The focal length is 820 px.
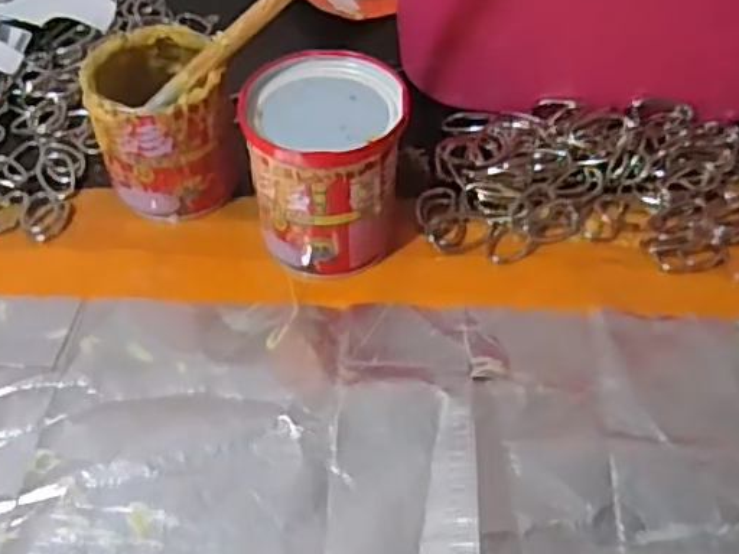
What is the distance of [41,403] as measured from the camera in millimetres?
330

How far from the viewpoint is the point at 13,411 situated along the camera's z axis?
0.33 meters

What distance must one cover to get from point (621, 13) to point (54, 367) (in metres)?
0.31

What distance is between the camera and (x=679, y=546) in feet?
0.99

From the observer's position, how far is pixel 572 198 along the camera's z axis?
1.347 feet

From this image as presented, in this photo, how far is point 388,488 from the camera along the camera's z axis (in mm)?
315

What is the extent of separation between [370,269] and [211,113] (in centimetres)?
10.1

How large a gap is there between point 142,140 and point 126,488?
0.15 meters

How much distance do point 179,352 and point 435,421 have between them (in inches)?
4.39

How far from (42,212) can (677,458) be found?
0.31 meters

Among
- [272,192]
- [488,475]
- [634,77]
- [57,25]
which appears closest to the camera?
[488,475]

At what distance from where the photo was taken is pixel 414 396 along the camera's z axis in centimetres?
33.7

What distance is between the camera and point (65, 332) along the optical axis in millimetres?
353

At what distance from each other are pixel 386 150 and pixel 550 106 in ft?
0.47

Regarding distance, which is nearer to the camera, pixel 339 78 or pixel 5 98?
pixel 339 78

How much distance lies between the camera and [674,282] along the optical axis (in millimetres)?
383

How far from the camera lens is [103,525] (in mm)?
298

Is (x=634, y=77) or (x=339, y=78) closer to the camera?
(x=339, y=78)

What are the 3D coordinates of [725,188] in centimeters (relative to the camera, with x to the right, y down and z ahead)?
(17.8, -4.4, 41.0)

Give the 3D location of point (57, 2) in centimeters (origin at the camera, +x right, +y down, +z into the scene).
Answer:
(-18.3, -16.1, 47.5)

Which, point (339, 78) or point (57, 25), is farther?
point (57, 25)

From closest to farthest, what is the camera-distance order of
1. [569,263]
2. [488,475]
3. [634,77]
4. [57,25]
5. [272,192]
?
[488,475], [272,192], [569,263], [634,77], [57,25]

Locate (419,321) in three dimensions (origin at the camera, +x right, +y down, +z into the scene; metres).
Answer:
(0.022, 0.019, 0.360)
